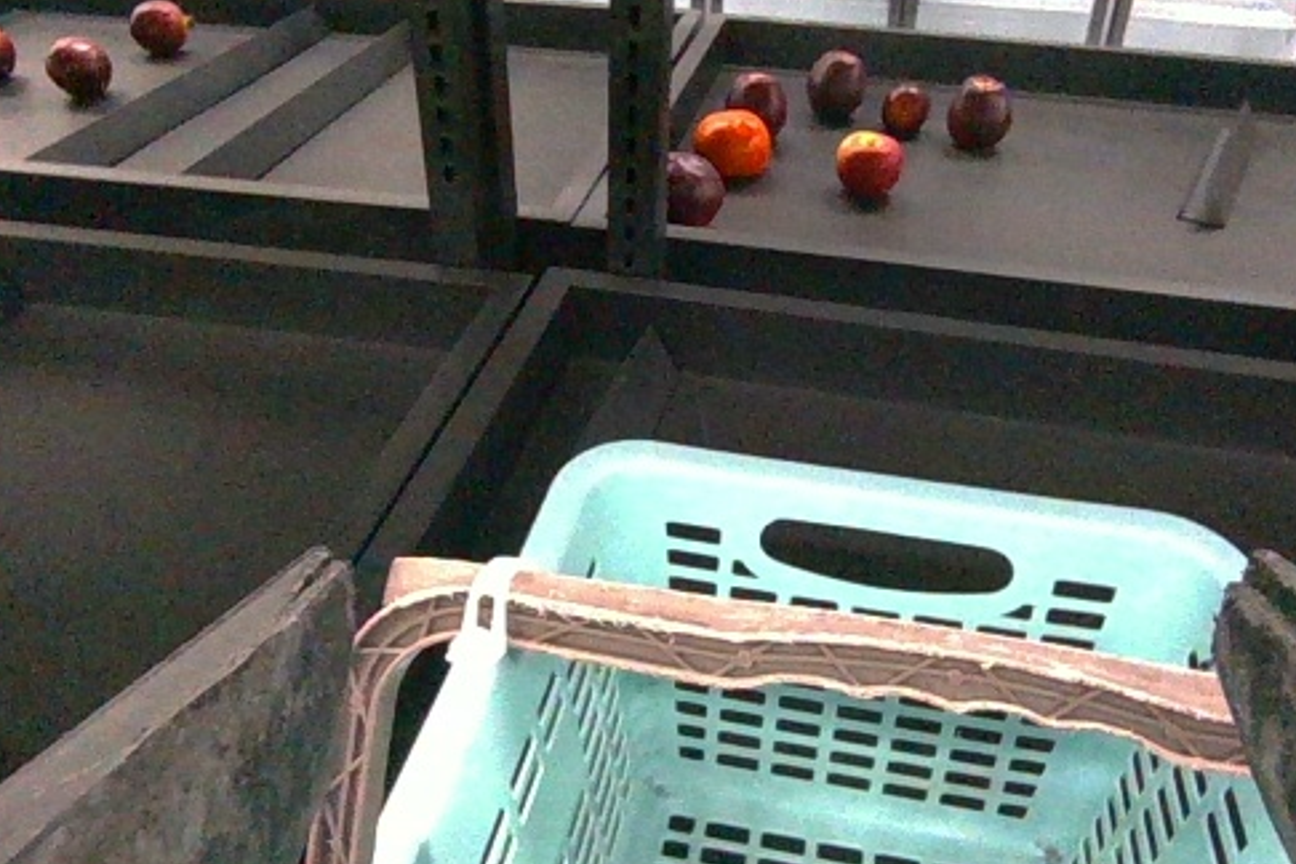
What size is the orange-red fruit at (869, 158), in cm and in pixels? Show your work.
Physical size ~ 7.6 cm
Endpoints: (869, 132), (869, 198)
Size in the image = 198 - 132 = 66 px
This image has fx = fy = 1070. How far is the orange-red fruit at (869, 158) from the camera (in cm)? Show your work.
Distance = focal length * physical size / size in the image = 1070 * 7.6 / 66 = 123.2 cm
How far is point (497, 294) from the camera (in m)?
0.863
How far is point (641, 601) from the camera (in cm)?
33.1
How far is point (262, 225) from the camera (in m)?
1.012
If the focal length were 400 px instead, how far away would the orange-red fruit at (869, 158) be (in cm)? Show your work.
Distance = focal length * physical size / size in the image = 400 * 7.6 / 66 = 46.1 cm
